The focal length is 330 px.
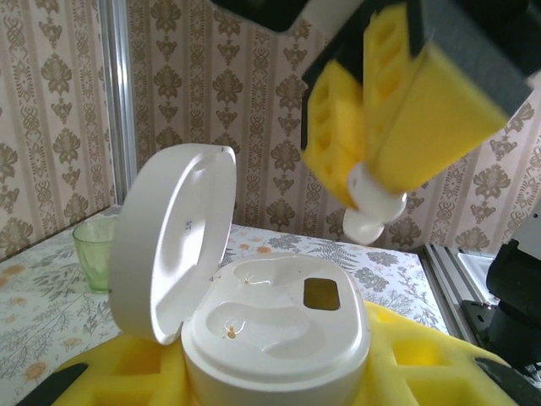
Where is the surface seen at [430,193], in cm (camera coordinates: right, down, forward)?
(33.0, -2.2, 68.9)

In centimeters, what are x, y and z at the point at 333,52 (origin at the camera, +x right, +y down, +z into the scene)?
(2.7, -6.8, 14.8)

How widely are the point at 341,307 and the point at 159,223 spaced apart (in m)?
0.043

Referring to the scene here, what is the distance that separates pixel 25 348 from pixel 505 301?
22.61 inches

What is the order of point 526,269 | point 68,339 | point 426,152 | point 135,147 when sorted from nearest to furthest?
point 426,152, point 526,269, point 68,339, point 135,147

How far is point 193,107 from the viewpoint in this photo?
742mm

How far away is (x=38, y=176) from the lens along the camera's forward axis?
60.3 centimetres

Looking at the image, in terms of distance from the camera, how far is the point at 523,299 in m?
0.369

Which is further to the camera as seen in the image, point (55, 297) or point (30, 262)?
point (30, 262)

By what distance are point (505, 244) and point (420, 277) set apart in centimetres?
22.1

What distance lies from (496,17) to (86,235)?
0.518m

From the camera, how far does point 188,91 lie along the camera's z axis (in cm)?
73.2

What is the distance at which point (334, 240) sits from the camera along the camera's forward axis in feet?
2.528

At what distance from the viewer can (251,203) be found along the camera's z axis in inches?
30.99

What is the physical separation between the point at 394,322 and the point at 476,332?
486 millimetres

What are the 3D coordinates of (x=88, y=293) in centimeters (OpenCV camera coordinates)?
(-27.3, 13.3, 48.1)

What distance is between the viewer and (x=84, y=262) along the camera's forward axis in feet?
1.506

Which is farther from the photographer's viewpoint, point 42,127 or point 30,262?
point 42,127

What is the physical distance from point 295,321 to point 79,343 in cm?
42.8

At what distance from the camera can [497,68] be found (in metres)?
0.103

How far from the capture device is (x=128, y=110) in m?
0.767

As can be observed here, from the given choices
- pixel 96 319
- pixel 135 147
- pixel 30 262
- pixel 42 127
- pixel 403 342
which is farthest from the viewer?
pixel 135 147

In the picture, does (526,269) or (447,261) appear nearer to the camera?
(526,269)
